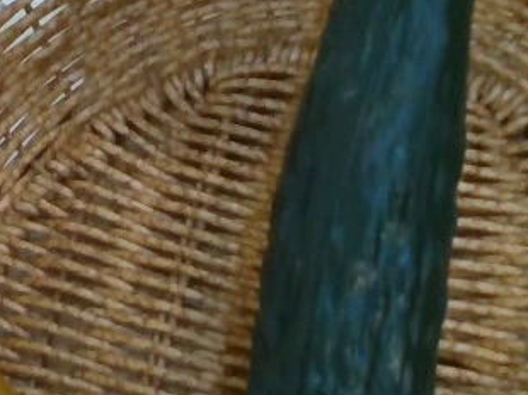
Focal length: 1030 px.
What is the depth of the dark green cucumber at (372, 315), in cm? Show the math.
Actual span ≈ 3.4 cm
Endpoints: (260, 297), (440, 327)
Span in the image = √((440 - 260)² + (327 - 297)²) = 182 px
Distance = focal length × actual span / span in the image = 1030 × 3.4 / 182 = 19.2 cm
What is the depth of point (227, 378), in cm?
24.5
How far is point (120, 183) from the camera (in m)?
0.265
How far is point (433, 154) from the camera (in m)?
0.192
